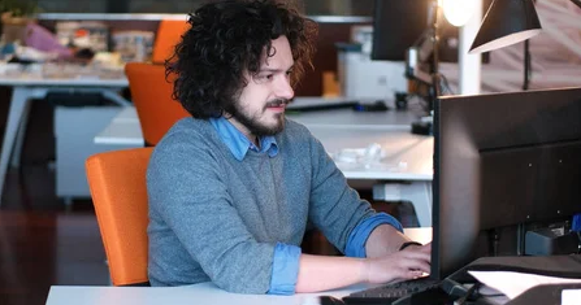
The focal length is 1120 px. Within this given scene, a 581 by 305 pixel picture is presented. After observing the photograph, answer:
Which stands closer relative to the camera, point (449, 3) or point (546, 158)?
point (546, 158)

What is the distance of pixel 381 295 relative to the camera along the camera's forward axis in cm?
202

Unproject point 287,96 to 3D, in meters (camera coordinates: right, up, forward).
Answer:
(-0.01, 0.11, 2.31)

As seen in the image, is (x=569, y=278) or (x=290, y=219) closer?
(x=569, y=278)

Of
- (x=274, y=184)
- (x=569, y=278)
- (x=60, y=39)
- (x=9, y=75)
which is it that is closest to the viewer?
(x=569, y=278)

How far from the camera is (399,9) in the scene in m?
4.51

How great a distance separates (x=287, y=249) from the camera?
2.14m

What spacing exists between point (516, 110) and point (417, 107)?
3.07 meters

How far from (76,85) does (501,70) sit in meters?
2.41

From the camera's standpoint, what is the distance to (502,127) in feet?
6.36

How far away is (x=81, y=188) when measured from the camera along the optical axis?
6.36m

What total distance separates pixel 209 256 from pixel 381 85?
5.02m

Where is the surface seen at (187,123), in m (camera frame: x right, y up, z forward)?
(-0.21, 0.06, 2.29)

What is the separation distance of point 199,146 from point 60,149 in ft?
14.2

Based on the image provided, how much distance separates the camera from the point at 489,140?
192cm

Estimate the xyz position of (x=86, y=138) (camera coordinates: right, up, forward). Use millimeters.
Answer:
(-1170, 82, 6418)

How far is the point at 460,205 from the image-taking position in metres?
1.91

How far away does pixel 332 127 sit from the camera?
4260mm

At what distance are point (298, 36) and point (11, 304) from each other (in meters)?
2.36

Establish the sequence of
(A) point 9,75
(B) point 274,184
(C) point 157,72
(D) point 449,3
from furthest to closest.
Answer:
(A) point 9,75
(C) point 157,72
(D) point 449,3
(B) point 274,184

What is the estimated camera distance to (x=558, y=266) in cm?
193

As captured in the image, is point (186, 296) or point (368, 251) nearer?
point (186, 296)

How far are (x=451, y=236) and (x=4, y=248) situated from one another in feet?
12.3
